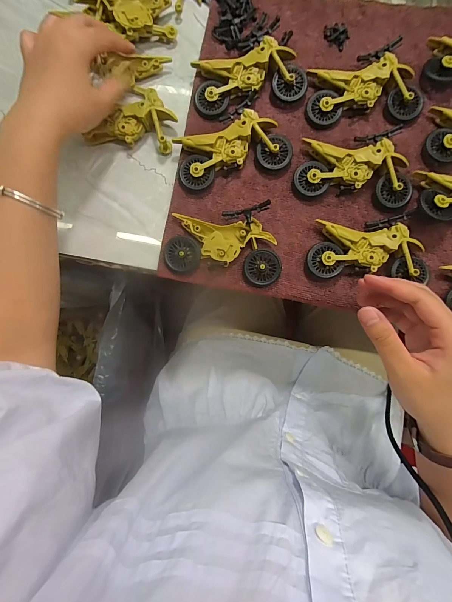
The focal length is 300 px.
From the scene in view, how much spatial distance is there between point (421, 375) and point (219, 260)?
0.199 metres

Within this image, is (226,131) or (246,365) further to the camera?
(246,365)

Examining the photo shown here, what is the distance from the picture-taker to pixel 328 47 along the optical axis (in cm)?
31.9

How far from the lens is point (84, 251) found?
0.321 m

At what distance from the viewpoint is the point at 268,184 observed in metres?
0.315

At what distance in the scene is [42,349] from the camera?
25.9 cm

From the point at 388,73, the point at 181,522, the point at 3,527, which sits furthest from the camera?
the point at 388,73

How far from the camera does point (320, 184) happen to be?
306mm

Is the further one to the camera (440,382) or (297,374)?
(297,374)

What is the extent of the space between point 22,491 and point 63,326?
2.081ft

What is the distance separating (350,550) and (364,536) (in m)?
0.017

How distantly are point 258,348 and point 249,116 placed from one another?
11.65 inches

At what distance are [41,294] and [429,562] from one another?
1.127 feet

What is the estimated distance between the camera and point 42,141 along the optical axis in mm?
243

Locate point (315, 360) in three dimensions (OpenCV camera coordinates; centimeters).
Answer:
(13.6, 9.0, 44.9)

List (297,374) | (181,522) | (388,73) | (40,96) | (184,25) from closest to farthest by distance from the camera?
(181,522), (40,96), (388,73), (184,25), (297,374)

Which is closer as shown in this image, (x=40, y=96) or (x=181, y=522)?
(x=181, y=522)

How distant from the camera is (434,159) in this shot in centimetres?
30.6

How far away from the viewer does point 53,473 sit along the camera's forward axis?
0.544 feet

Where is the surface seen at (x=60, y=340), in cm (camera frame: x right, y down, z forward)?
(-38.4, 9.2, 68.7)

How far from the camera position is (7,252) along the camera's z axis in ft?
0.777

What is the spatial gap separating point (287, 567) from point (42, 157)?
13.31 inches

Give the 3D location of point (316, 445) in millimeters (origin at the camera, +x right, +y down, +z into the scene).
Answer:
(104, 167, 342)
